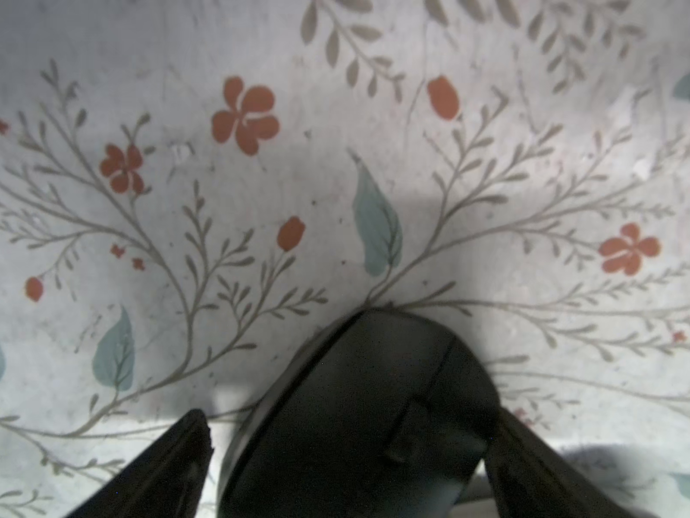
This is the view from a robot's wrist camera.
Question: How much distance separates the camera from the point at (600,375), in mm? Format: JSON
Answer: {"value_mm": 88}

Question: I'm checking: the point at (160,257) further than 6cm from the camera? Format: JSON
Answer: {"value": true}

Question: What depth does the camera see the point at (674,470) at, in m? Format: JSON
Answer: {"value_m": 0.098}

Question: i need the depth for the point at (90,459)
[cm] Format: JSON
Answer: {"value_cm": 10.9}

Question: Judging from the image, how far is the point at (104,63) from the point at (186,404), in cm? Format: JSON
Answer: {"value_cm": 9.5}

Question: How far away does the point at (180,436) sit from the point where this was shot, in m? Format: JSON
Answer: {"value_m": 0.080}

